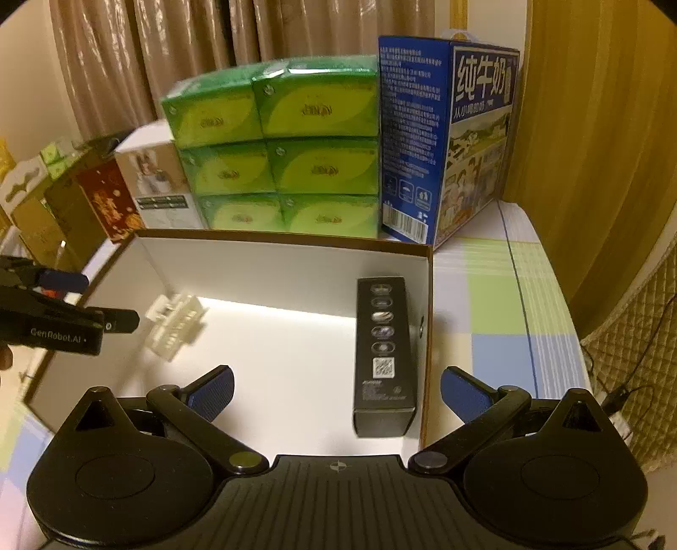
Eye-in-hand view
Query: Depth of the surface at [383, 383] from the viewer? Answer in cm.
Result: About 22.1 centimeters from the camera.
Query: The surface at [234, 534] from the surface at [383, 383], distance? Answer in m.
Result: I get 0.194 meters.
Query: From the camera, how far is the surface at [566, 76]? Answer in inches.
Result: The depth is 12.1 inches.
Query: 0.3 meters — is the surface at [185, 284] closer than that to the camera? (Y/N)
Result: N
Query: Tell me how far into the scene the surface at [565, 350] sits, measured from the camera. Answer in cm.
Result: Estimated at 30.1 centimeters.
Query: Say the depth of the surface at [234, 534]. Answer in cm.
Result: Depth: 3.6 centimeters.
